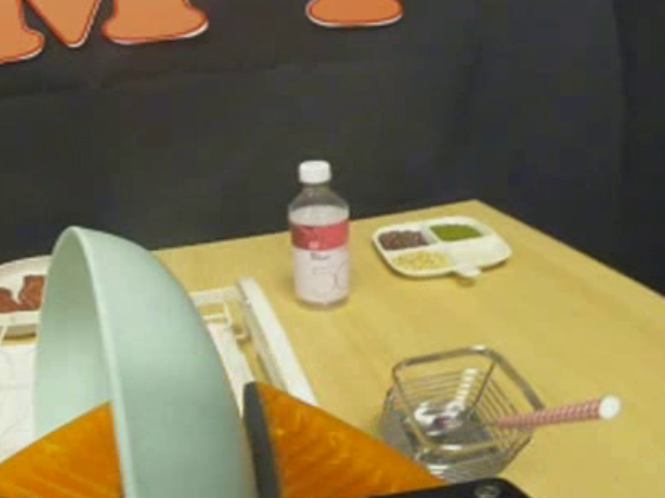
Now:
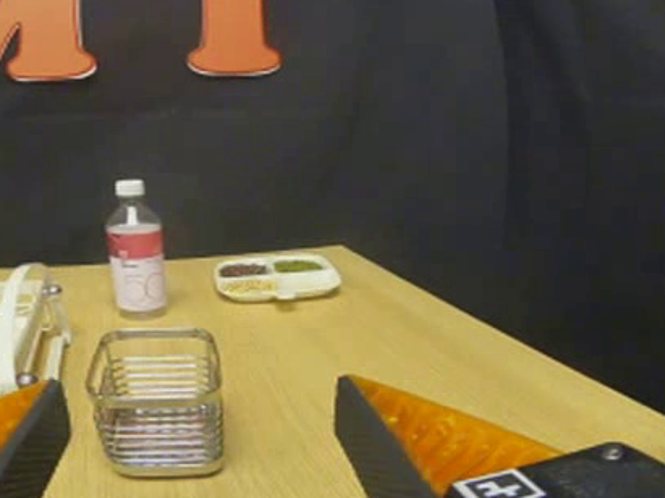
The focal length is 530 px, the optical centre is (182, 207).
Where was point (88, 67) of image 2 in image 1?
[197, 23]
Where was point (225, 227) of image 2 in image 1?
[362, 188]
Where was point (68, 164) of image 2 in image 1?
[187, 132]
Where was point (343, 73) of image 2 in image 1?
[463, 20]
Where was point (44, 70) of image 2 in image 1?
[147, 30]
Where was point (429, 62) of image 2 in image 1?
[543, 8]
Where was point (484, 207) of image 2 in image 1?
[598, 155]
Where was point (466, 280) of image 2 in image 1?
[582, 227]
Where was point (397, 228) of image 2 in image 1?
[521, 179]
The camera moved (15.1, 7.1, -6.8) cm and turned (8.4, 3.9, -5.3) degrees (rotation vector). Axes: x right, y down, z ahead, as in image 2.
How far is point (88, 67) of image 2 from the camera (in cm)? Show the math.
Match in image 1: (197, 23)
Lens distortion: too large to triangulate
Depth by eye ≈ 83.8 cm
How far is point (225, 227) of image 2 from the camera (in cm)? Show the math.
Match in image 1: (362, 188)
Lens distortion: too large to triangulate
Depth by eye ≈ 89.4 cm
